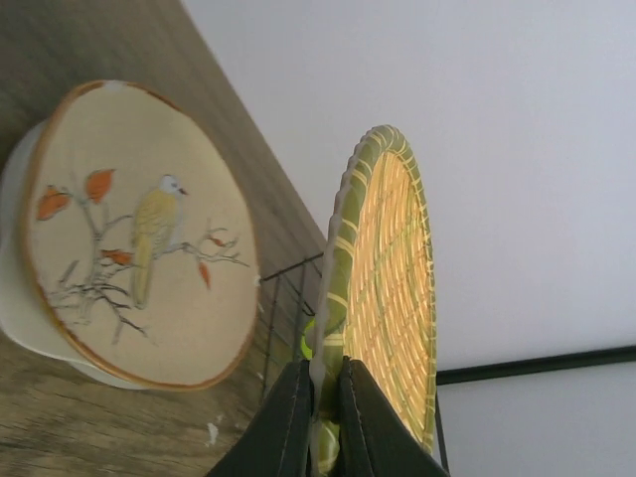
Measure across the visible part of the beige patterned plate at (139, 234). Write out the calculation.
Physical size ≈ 18.2 cm
Edge pixels: (138, 85), (138, 384)
Apparent size = 384 - 85 = 299 px
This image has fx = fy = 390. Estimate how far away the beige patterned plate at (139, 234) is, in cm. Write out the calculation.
Distance from the camera = focal length · physical size / apparent size = 390 · 18.2 / 299 = 23.7 cm
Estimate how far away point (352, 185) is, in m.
0.104
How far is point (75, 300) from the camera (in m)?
0.191
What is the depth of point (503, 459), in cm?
88.9
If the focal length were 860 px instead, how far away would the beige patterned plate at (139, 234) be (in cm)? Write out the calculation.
Distance from the camera = focal length · physical size / apparent size = 860 · 18.2 / 299 = 52.3 cm
